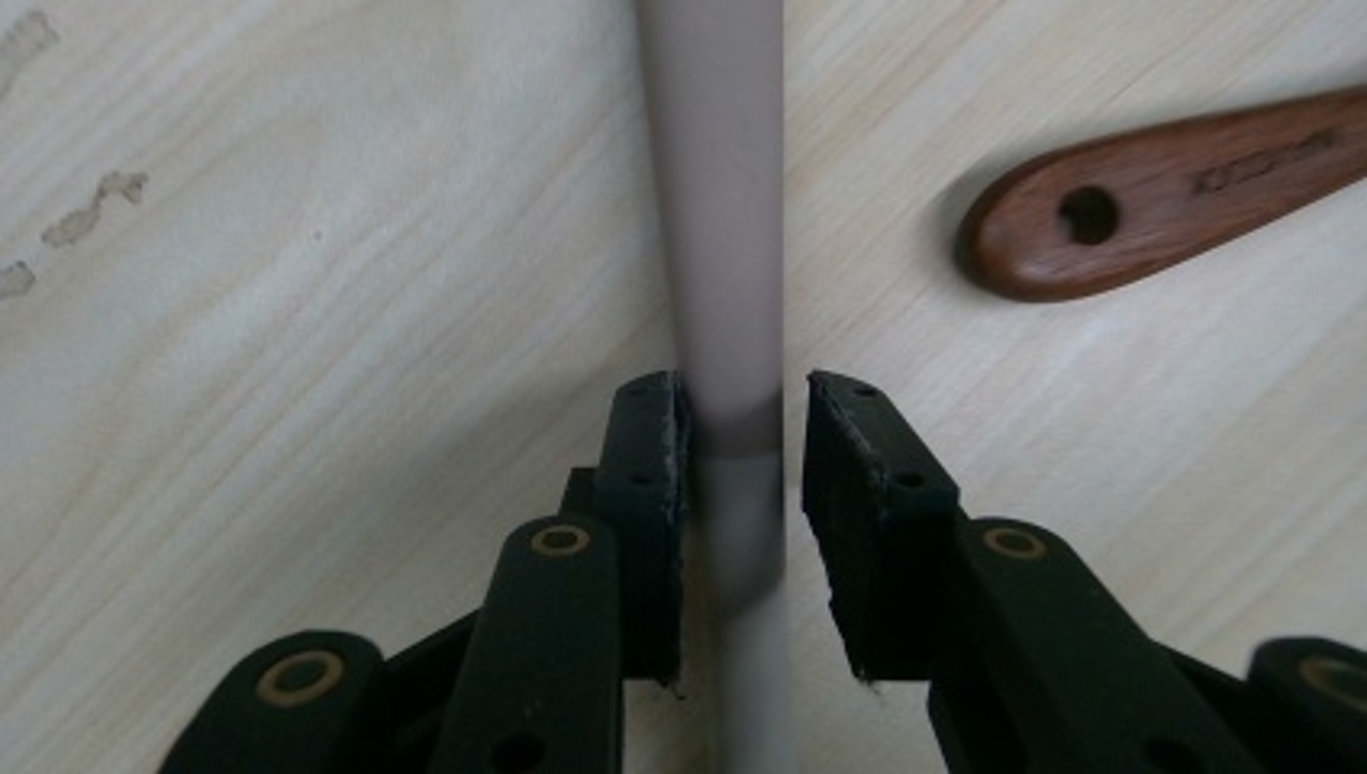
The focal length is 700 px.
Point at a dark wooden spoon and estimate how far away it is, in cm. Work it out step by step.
Pixel: (1133, 201)
Endpoints: (1151, 126), (1184, 258)
Apparent size = sqrt((1184 - 1151)^2 + (258 - 126)^2) = 136 px
Physical size ≈ 2.1 cm
Depth = focal length * physical size / apparent size = 700 * 2.1 / 136 = 10.8 cm
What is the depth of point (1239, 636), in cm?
12.7
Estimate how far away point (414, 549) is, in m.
0.117
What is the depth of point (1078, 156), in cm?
10.7
